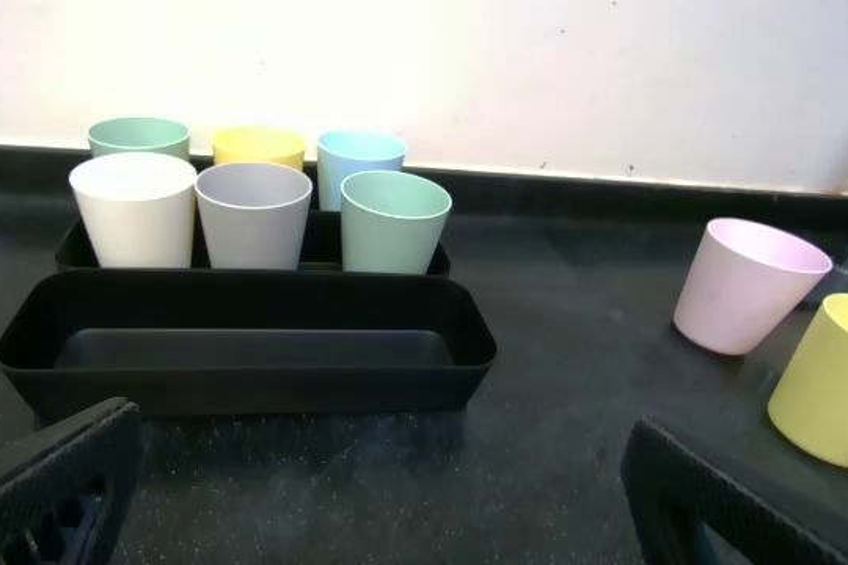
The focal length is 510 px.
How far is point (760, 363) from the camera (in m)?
0.38
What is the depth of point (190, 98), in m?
0.44
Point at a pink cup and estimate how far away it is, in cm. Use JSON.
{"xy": [760, 267], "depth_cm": 33.2}
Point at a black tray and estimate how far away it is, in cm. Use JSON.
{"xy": [195, 342], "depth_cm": 32.4}
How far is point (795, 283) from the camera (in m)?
0.33
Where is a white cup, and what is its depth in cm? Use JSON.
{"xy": [132, 185], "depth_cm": 34.8}
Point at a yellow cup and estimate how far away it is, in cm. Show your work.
Location: (818, 402)
Edge pixels: (818, 309), (818, 457)
Size in pixels = 457 − 309 = 148 px
Actual size ≈ 8.9 cm
Depth = focal length × actual size / size in pixels = 510 × 8.9 / 148 = 30.7 cm
